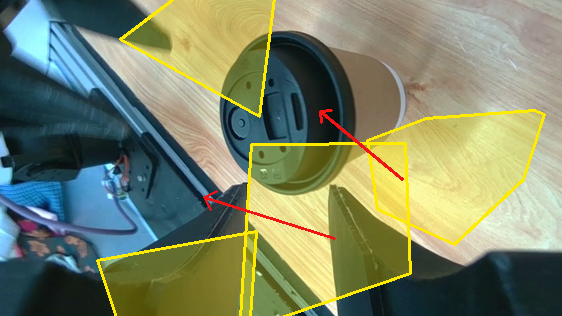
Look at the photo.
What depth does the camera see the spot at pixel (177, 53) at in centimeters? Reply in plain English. The estimated depth of the spot at pixel (177, 53) from the camera is 42.9 cm.
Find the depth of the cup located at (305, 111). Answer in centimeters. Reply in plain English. The cup located at (305, 111) appears at a camera distance of 17.5 cm.
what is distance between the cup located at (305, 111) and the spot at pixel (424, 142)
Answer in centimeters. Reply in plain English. A straight line from the cup located at (305, 111) to the spot at pixel (424, 142) would be 11.2 cm long.
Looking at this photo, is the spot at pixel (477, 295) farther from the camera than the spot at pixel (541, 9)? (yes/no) No
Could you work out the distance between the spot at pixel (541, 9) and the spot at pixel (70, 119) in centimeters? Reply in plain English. distance from the spot at pixel (541, 9) to the spot at pixel (70, 119) is roughly 24.5 cm
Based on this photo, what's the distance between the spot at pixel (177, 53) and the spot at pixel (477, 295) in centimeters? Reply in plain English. As the crow flies, the spot at pixel (177, 53) to the spot at pixel (477, 295) is 43.6 cm.
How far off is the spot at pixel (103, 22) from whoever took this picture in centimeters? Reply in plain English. The image puts the spot at pixel (103, 22) at a depth of 21.7 cm.
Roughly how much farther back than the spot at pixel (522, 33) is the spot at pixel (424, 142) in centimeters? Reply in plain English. The depth gap between the spot at pixel (522, 33) and the farther spot at pixel (424, 142) is 5.0 cm.
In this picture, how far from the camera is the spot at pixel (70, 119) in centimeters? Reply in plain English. The distance from the camera to the spot at pixel (70, 119) is 18.6 cm.
